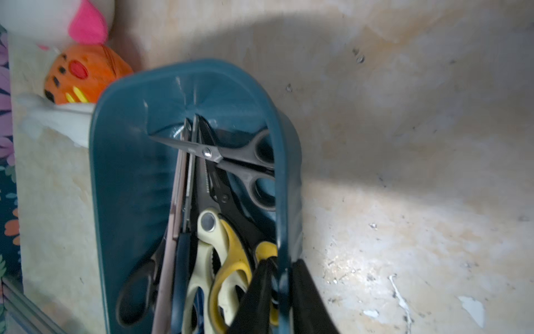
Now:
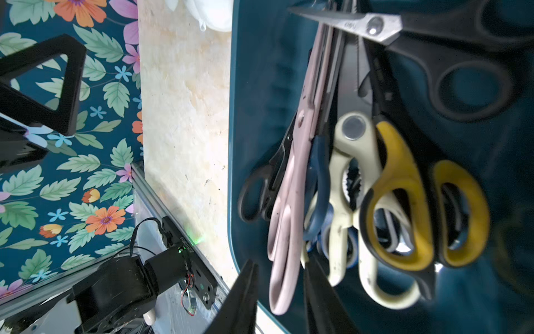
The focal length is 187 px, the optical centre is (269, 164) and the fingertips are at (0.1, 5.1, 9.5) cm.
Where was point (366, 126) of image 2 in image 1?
[215, 220]
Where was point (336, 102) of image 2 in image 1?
[195, 202]
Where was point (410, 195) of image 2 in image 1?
[246, 273]
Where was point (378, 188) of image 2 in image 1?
[220, 274]
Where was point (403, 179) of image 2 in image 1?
[237, 263]
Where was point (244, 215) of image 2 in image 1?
[123, 320]
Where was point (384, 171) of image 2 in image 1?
[225, 257]
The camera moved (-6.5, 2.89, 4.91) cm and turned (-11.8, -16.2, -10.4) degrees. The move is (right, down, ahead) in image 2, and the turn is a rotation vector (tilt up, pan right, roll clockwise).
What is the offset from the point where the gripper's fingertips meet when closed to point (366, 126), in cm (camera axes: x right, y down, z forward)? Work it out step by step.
Match in image 1: (215, 220)
Lens distortion: small
Without the rotation = (215, 220) rotated by (11.8, 16.2, 10.4) degrees = (265, 173)
Disparity in x = 265 - 366 = -101 px
Pixels from centre = 265 - 269 = -4 px
Depth = (focal length · move right - pixels from centre · move ahead) / disparity = (187 · (-6.5) - (-4) · 4.91) / (-101) = (-1215.5 - (-19.64)) / (-101) = -1195.86 / (-101) = 11.8 cm
Right of the camera = (x - centre x) · depth / focal length = (366 - 269) · 11.8 / 187 = 6.1 cm
Down from the camera = (y - centre y) · depth / focal length = (126 - 164) · 11.8 / 187 = -2.4 cm
Offset = (right, down, depth) - fingertips = (6.1, -2.4, 11.8) - (0.1, 5.1, 9.5) = (6.0, -7.5, 2.3) cm
Between the fingers? no
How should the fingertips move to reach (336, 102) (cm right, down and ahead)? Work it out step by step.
Match in image 1: (195, 202)
Lens distortion: small
Without the rotation = (195, 202) rotated by (11.8, 16.2, 10.4) degrees = (250, 154)
Disparity in x = 250 - 336 = -86 px
Pixels from centre = 250 - 269 = -19 px
Depth = (focal length · move right - pixels from centre · move ahead) / disparity = (187 · (-6.5) - (-19) · 4.91) / (-86) = (-1215.5 - (-93.29)) / (-86) = -1122.21 / (-86) = 13.0 cm
Right of the camera ≈ 4.7 cm
Down from the camera ≈ -4.1 cm
Offset = (right, down, depth) - fingertips = (4.7, -4.1, 13.0) - (0.1, 5.1, 9.5) = (4.6, -9.2, 3.5) cm
Between the fingers? no
